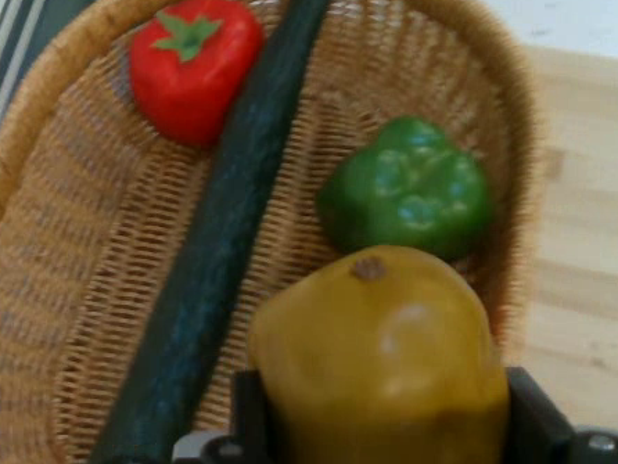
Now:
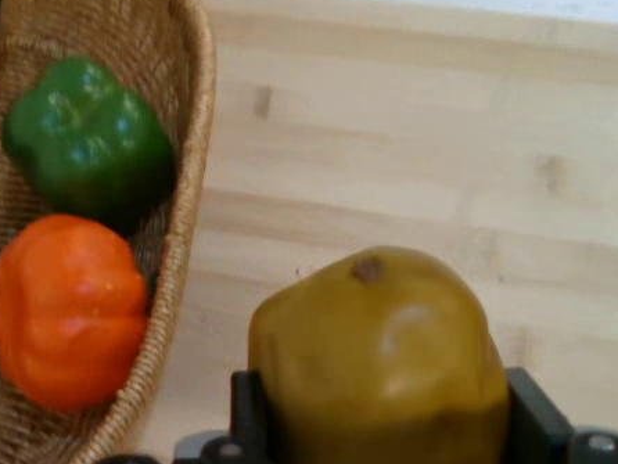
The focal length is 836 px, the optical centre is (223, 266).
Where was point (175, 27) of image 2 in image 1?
[486, 88]
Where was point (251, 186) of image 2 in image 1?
[545, 251]
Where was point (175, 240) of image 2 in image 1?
[513, 310]
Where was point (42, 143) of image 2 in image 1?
[374, 202]
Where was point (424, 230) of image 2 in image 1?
out of view
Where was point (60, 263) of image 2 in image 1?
hidden
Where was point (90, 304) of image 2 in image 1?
hidden
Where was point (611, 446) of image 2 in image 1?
on the gripper
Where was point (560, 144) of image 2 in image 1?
out of view
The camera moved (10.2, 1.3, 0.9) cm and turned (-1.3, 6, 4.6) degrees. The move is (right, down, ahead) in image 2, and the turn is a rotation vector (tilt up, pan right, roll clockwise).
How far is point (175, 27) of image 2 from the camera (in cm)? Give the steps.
In image 1: (486, 88)
Lens distortion: small
Without the rotation = (486, 88) rotated by (1.3, -6, -4.6) degrees = (378, 56)
Shift in x = 378 - 175 = 203 px
Pixels from centre = 378 - 223 = 155 px
Depth = (focal length · move right - pixels from centre · move ahead) / shift = (836 · 10.2 - 155 · 0.9) / 203 = (8527.2 - 139.5) / 203 = 8387.7 / 203 = 41.3 cm
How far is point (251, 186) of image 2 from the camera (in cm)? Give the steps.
In image 1: (545, 251)
Lens distortion: small
Without the rotation = (545, 251) rotated by (1.3, -6, -4.6) degrees = (445, 211)
Shift in x = 445 - 251 = 194 px
Pixels from centre = 445 - 223 = 222 px
Depth = (focal length · move right - pixels from centre · move ahead) / shift = (836 · 10.2 - 222 · 0.9) / 194 = (8527.2 - 199.8) / 194 = 8327.4 / 194 = 42.9 cm
